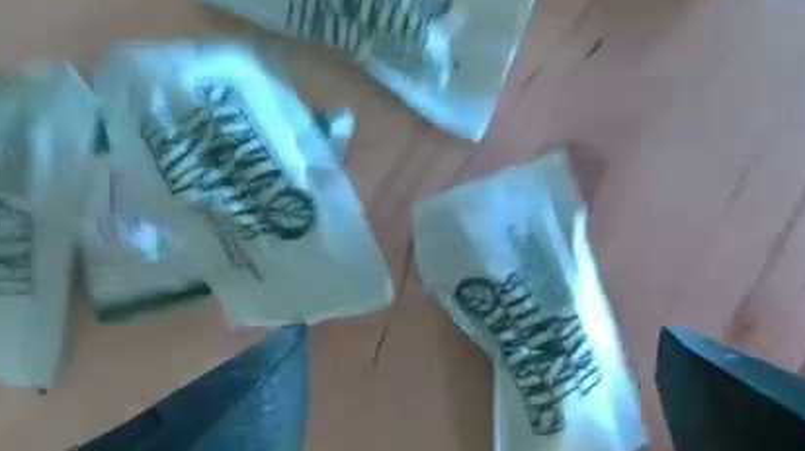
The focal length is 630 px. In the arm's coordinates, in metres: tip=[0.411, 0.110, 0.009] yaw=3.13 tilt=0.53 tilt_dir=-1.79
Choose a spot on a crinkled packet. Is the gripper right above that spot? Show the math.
Crinkled packet: at (507, 262)
Going straight down, the gripper lands at: (478, 349)
Offset right in the image ≈ 0.005 m
Offset up in the image ≈ 0.016 m
Image right, in the arm's axes = (cos(yaw), sin(yaw)) = (cos(3.13), sin(3.13)) = (-1.000, 0.012)
Image up, in the arm's axes = (-sin(yaw), cos(yaw)) = (-0.012, -1.000)
Move = offset right × image right + offset up × image up = 0.005 × (-1.000, 0.012) + 0.016 × (-0.012, -1.000) = (-0.005, -0.016) m
Target = tip + move = (0.411, 0.110) + (-0.005, -0.016) = (0.406, 0.094) m
Distance to move = √((-0.005)² + (-0.016)²) = 0.017 m
Lined up (within 0.02 m)? 0.017 < 0.02, so yes
